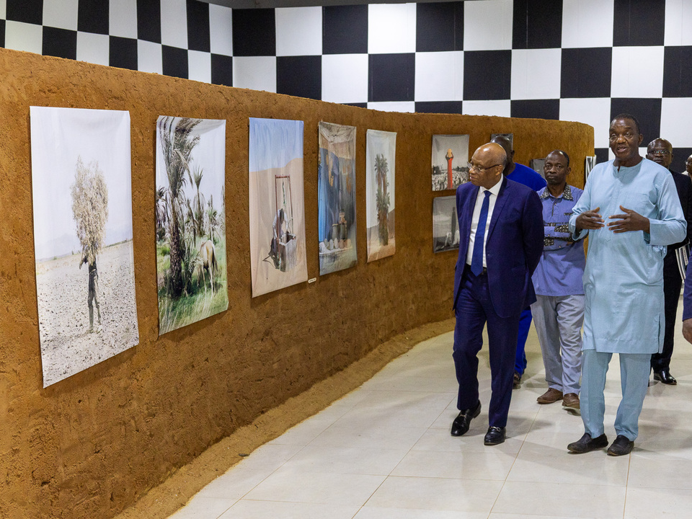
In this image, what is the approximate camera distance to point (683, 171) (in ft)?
30.3

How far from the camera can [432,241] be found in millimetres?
7489

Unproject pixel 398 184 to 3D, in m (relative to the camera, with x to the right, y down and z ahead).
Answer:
(0.45, -0.63, 6.85)

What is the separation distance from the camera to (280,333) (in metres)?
4.90

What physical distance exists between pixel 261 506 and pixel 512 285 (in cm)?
173

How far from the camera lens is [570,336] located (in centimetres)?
503

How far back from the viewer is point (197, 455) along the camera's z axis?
403 centimetres

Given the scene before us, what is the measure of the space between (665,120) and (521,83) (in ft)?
5.62

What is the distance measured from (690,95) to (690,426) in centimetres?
579

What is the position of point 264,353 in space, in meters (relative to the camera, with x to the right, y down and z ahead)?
(-0.47, 0.54, 4.72)

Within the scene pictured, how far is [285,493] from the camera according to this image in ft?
12.2

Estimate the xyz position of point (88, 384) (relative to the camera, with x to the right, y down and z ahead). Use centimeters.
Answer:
(-98, 48, 315)

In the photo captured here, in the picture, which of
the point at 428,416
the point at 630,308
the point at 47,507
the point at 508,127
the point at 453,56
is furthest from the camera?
the point at 453,56

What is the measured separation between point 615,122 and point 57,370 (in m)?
2.83

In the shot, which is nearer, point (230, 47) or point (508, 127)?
point (508, 127)

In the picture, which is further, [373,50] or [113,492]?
[373,50]

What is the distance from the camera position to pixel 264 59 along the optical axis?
33.6ft

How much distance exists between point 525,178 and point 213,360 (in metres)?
2.67

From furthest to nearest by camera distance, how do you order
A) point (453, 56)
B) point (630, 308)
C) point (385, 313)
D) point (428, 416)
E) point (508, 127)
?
point (453, 56), point (508, 127), point (385, 313), point (428, 416), point (630, 308)

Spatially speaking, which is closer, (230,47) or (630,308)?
(630,308)

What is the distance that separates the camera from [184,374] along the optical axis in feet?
12.8

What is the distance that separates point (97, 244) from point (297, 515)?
4.59ft

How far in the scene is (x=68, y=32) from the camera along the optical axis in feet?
24.0
